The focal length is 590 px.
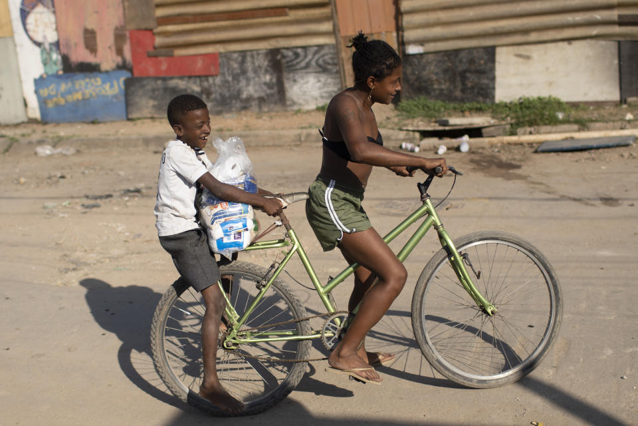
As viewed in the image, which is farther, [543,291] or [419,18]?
[419,18]

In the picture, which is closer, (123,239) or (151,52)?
(123,239)

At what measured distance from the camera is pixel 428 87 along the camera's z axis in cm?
1152

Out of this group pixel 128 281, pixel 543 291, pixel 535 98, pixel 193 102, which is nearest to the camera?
pixel 193 102

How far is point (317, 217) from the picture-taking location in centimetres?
315

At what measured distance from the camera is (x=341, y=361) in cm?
313

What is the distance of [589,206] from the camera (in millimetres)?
6148

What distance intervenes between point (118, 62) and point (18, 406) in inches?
419

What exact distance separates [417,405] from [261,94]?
1012 centimetres

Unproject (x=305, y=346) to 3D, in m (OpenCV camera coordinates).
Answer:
(-0.07, 0.73, 3.24)

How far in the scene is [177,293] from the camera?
10.4 ft

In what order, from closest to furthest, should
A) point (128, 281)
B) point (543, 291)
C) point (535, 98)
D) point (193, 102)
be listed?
1. point (193, 102)
2. point (543, 291)
3. point (128, 281)
4. point (535, 98)

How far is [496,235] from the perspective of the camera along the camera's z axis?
3203 mm

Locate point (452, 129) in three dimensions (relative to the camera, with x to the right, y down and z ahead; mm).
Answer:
(2281, -1421, 10039)

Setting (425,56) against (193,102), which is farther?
(425,56)

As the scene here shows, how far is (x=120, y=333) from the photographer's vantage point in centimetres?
418

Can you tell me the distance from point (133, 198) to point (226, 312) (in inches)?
175

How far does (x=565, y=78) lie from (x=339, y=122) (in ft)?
30.4

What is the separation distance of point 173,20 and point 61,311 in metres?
9.22

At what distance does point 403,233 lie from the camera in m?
5.48

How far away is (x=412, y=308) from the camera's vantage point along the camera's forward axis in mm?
3219

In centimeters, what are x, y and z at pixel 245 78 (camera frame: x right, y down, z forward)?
(-155, -282, 1240)

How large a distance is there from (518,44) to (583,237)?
21.6 ft
